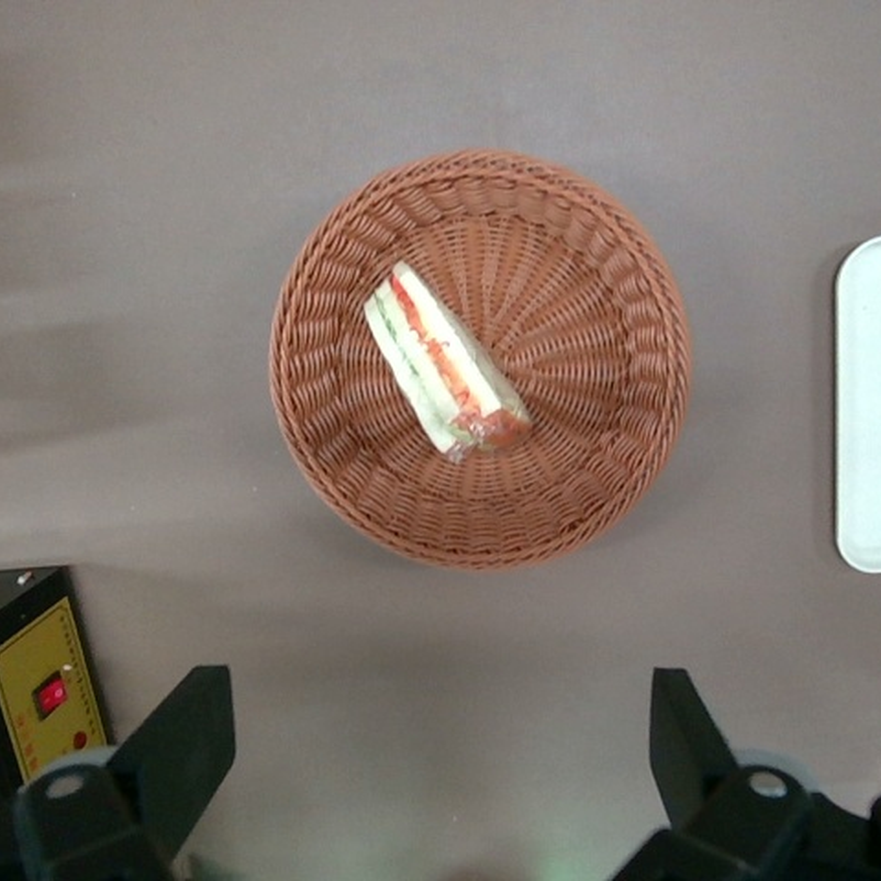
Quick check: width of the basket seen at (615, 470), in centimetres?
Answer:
Best guess: 29.2 centimetres.
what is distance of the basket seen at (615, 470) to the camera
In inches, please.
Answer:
Roughly 20.7 inches from the viewpoint.
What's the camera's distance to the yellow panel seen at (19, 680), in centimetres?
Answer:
Looks like 53.3 centimetres.
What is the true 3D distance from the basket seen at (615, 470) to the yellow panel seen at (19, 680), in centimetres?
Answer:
Roughly 47.5 centimetres.
